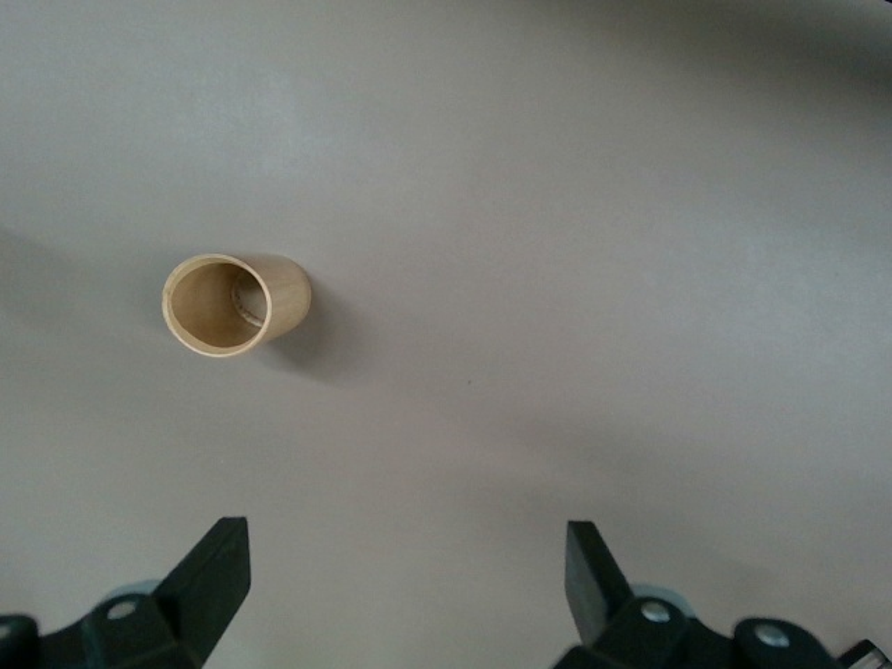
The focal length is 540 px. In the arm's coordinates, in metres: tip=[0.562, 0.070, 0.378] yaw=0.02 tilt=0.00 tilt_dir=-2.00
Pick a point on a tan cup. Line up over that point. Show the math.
Tan cup: at (234, 305)
Going straight down, the gripper lands at: (436, 349)
Gap right in the picture ≈ -0.200 m
Gap up in the picture ≈ 0.048 m
Picture right, in the arm's axes = (cos(yaw), sin(yaw)) = (cos(0.02), sin(0.02)) = (1.000, 0.020)
Picture up, in the arm's axes = (-sin(yaw), cos(yaw)) = (-0.020, 1.000)
Move = gap right × picture right + gap up × picture up = -0.200 × (1.000, 0.020) + 0.048 × (-0.020, 1.000) = (-0.201, 0.044) m
Goal = tip + move = (0.562, 0.070) + (-0.201, 0.044) = (0.361, 0.114) m
Distance to move = √((-0.201)² + 0.044²) = 0.206 m
Lined up to begin with (within 0.02 m)? 0.206 ≥ 0.02, so no
